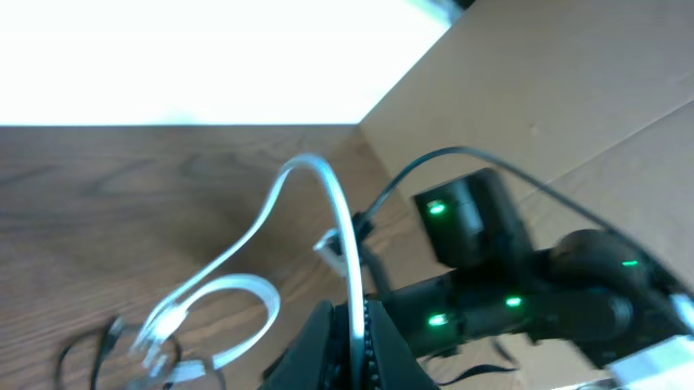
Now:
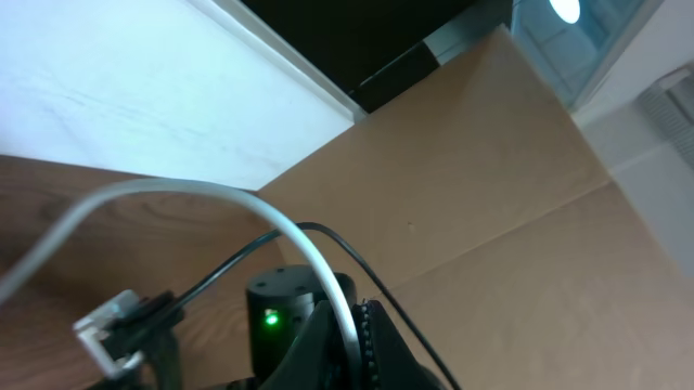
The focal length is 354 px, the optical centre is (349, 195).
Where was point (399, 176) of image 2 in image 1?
[515, 73]
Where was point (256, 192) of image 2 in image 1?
[357, 125]
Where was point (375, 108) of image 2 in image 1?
[471, 2]
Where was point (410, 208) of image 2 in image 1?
[533, 108]
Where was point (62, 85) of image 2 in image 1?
[169, 45]
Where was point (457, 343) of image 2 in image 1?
hidden
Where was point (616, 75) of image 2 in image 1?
out of view
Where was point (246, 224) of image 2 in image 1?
[355, 158]
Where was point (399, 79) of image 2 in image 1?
out of view
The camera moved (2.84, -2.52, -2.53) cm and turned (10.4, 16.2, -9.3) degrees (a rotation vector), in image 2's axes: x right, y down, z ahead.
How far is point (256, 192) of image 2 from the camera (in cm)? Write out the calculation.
Match in image 1: (357, 125)
Lens distortion: small
Without the rotation = (357, 125) rotated by (-10.4, -16.2, 9.3) degrees = (262, 183)
Parallax in y = 183 − 192 = -9 px, too small to triangulate
Depth ≈ 102.8 cm
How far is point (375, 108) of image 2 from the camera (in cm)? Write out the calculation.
Match in image 1: (471, 2)
Lens distortion: small
Without the rotation = (471, 2) rotated by (-10.4, -16.2, 9.3) degrees = (383, 99)
Parallax in y = 99 − 108 = -9 px, too small to triangulate
Depth ≈ 89.2 cm
